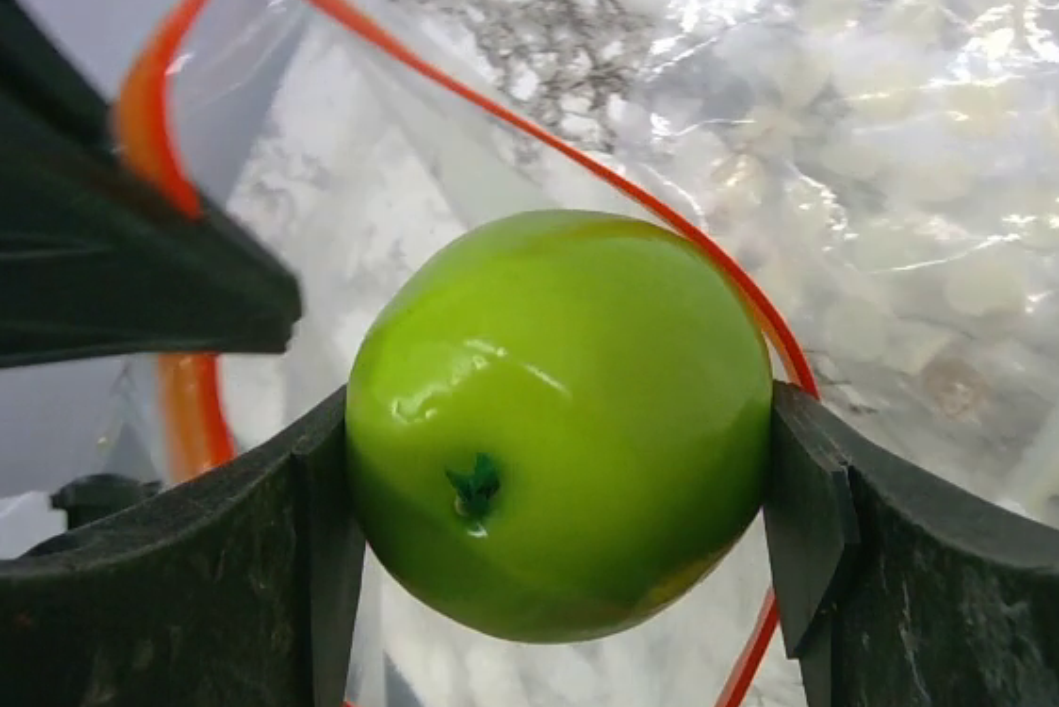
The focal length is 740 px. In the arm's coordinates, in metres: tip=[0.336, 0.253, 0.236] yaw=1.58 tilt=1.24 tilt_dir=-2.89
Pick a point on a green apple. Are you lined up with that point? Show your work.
Green apple: at (558, 391)
Where the gripper would land, going straight down: (572, 396)
Gap right in the image: about 0.025 m
Gap up in the image: about -0.006 m
Image right, in the arm's axes = (cos(yaw), sin(yaw)) = (cos(1.58), sin(1.58)) = (-0.009, 1.000)
Image up, in the arm's axes = (-sin(yaw), cos(yaw)) = (-1.000, -0.009)
Move = gap right * image right + gap up * image up = 0.025 * (-0.009, 1.000) + (-0.006) * (-1.000, -0.009) = (0.006, 0.025) m
New position = tip + move = (0.336, 0.253) + (0.006, 0.025) = (0.342, 0.278) m
Length of the move = sqrt(0.006^2 + 0.025^2) = 0.026 m
Lined up (within 0.02 m)? 0.026 >= 0.02, so no
